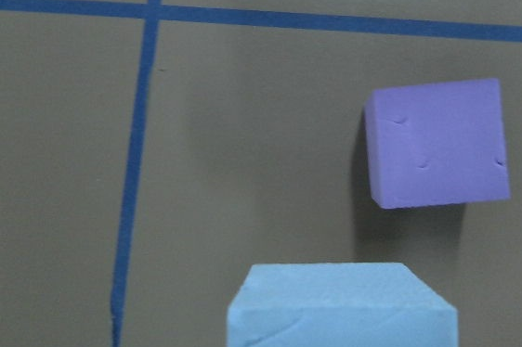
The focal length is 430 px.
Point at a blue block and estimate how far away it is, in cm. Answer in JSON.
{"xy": [343, 316], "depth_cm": 11.2}
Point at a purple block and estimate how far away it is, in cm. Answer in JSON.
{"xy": [437, 144], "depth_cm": 20.9}
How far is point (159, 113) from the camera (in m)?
0.282
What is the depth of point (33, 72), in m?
0.292
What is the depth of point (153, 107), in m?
0.282
